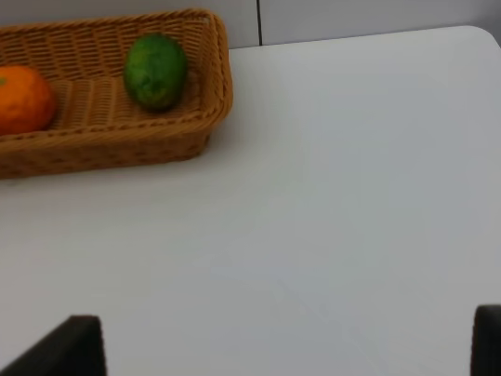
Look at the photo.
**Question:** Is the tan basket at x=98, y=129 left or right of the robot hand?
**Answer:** left

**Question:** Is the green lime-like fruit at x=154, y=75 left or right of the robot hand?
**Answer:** left

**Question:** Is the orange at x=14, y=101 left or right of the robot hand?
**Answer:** left

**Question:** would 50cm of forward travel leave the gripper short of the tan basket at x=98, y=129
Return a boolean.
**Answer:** False

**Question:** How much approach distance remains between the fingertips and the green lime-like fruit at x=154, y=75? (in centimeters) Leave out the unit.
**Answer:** 39.4

